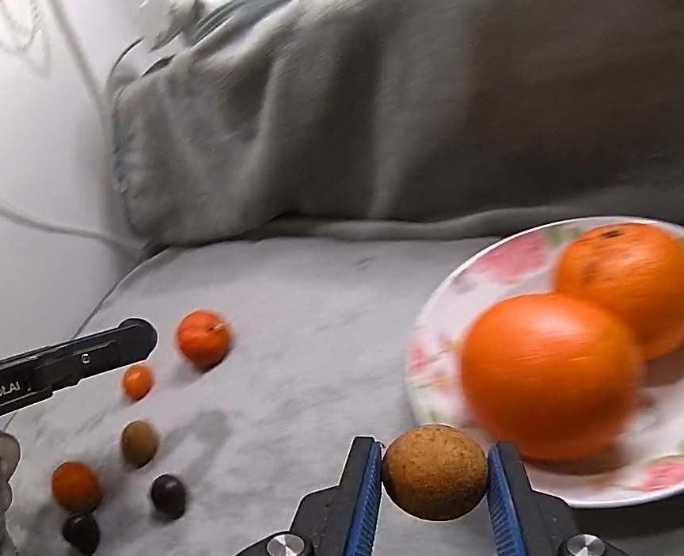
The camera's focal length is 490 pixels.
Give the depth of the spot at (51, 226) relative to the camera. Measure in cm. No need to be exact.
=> Looks like 49 cm.
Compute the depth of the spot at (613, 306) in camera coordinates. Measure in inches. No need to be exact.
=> I'd say 7 in.
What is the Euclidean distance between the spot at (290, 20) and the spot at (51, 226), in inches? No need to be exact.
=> roughly 14 in
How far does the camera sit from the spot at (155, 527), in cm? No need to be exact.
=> Somewhere near 24 cm.
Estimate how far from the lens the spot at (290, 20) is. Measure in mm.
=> Roughly 326 mm from the viewpoint.
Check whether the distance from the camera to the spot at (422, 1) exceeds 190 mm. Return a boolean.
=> true
